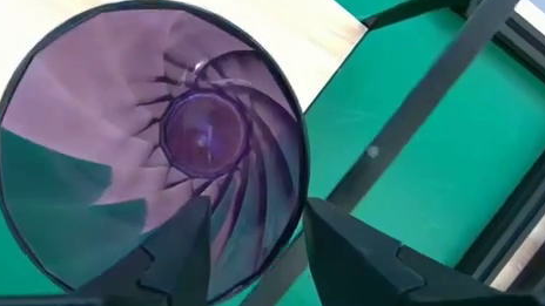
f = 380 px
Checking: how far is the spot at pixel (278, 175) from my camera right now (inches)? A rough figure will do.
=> 5
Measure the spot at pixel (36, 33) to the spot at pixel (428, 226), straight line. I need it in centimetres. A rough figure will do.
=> 34
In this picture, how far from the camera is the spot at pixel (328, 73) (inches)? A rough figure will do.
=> 10
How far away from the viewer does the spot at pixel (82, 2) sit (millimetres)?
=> 234
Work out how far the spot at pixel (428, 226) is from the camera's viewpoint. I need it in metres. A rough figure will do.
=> 0.35
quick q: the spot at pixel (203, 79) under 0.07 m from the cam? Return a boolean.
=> false
